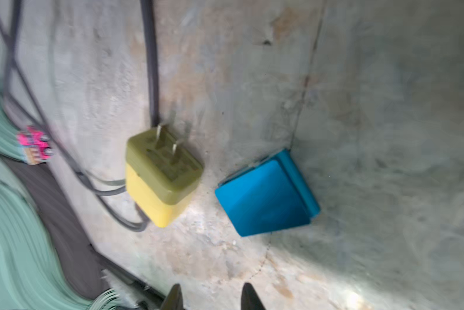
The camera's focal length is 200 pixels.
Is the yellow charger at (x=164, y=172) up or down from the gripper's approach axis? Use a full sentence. In the end effector's frame, pointing straight at the yellow charger at (x=164, y=172) requires the gripper to move up.
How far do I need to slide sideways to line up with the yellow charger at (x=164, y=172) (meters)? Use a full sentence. The left/right gap between the gripper fingers and the yellow charger at (x=164, y=172) measures 0.024 m left.
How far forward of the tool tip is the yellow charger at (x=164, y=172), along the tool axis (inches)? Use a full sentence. Projected onto the approach axis, the distance from the fingertips to the yellow charger at (x=164, y=172) comes to 1.2 in.
